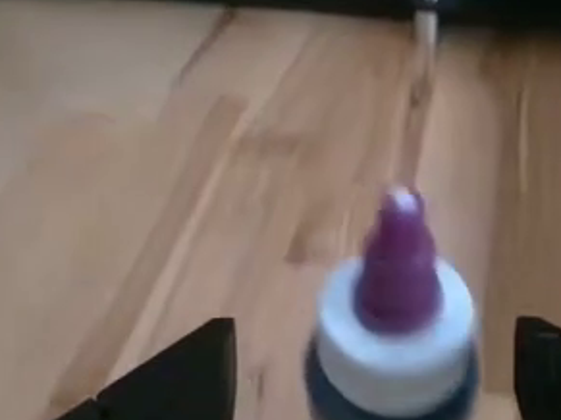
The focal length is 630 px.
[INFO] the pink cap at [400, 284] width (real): 1.1 centimeters
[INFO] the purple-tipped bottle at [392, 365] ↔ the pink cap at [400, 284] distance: 1.5 centimeters
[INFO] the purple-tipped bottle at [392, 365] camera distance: 10.3 centimeters
